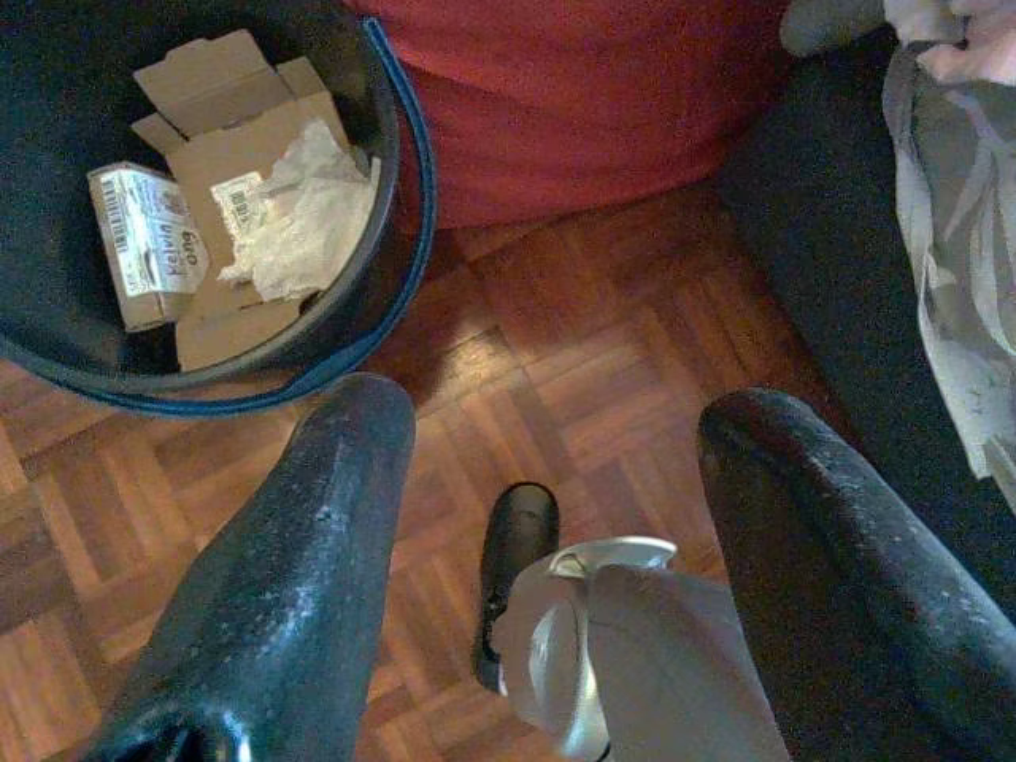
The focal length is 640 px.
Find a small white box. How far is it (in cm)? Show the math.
Pixel: (148, 242)
Edge pixels: (133, 164), (173, 321)
Apparent size = √((173 − 133)² + (321 − 164)²) = 162 px
Actual size ≈ 12.5 cm
Distance from the camera = focal length × actual size / apparent size = 640 × 12.5 / 162 = 49.4 cm
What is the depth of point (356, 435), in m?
0.077
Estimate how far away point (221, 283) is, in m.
0.517
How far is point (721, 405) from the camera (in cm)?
9.9
